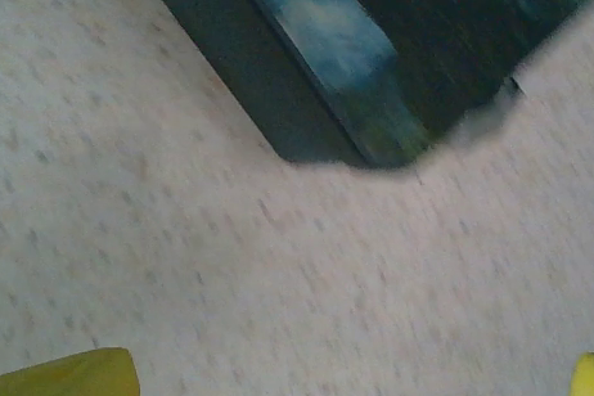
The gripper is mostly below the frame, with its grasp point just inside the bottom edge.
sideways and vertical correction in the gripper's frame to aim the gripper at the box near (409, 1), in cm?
Shift 1.5 centimetres to the right and 5.8 centimetres up.

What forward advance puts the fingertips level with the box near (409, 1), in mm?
Approx. 74 millimetres.

